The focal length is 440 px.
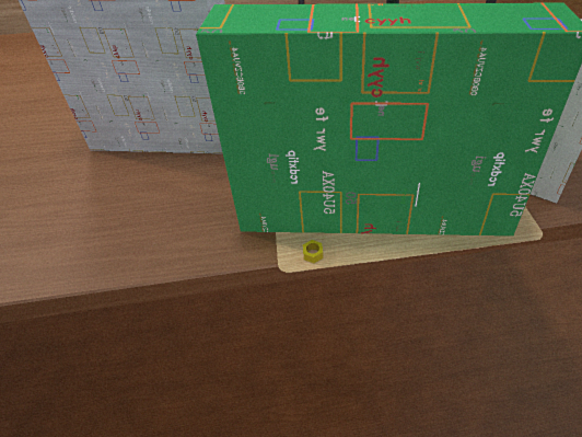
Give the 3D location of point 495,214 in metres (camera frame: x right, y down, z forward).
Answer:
(0.198, -0.005, 0.415)

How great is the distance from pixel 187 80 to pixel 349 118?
226mm

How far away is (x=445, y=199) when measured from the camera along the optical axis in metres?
0.407

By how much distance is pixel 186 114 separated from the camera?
0.525 metres

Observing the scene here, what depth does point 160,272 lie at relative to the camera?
1.458 ft

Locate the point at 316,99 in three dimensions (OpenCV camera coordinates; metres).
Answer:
(0.020, -0.095, 0.341)

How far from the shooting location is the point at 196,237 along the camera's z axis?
472 millimetres

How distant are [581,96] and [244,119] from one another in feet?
1.004

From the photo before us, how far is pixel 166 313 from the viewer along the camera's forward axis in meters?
1.173

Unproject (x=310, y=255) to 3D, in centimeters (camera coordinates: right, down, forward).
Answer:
(1.9, 3.4, 42.8)

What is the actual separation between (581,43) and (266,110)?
0.238 m

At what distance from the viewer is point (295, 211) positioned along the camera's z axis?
0.439 metres

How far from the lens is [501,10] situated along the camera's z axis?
311 millimetres

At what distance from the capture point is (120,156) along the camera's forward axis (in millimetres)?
577

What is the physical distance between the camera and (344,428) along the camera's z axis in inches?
37.33
